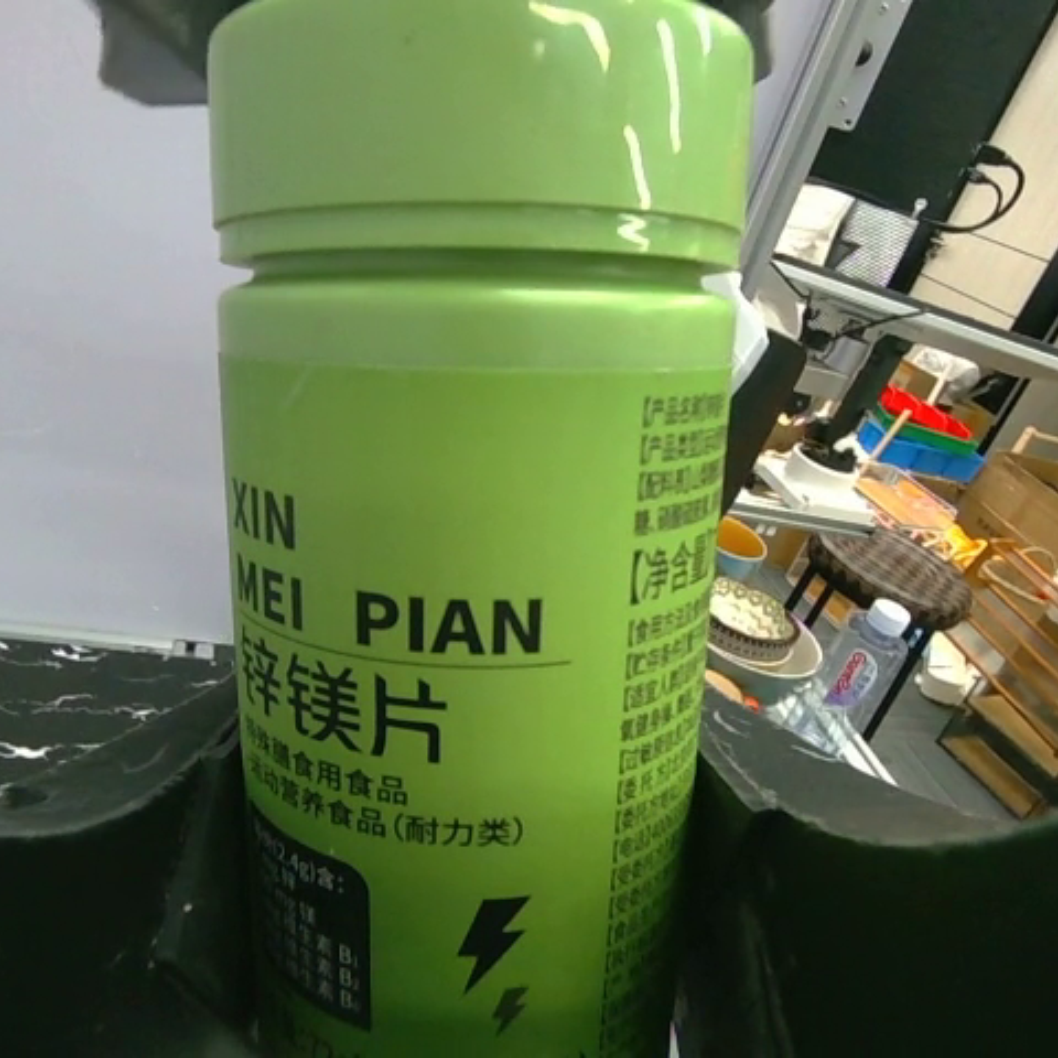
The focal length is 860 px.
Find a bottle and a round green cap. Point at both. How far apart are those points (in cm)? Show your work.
Bottle: at (479, 199), depth ≈ 6.0 cm
Round green cap: at (375, 122), depth ≈ 6.0 cm
Offset across the image ≈ 0.9 cm
Depth offset = 6.0 - 6.0 = 0.0 cm
Straight-line distance = sqrt(offset across the image^2 + depth offset^2) = sqrt(0.9^2 + 0.0^2) = 0.9 cm
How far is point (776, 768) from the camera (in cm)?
8.6
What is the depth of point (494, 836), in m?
0.074
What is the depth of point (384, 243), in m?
0.062
